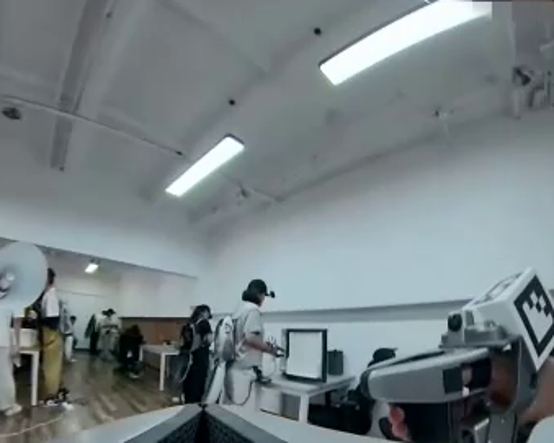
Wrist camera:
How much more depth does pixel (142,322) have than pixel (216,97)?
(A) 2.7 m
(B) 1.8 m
A
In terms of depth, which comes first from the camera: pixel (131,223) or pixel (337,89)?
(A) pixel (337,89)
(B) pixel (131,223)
A
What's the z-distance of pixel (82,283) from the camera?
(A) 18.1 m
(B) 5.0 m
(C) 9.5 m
B
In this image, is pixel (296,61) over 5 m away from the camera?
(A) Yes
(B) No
B
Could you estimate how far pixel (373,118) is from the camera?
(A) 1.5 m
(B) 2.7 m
B
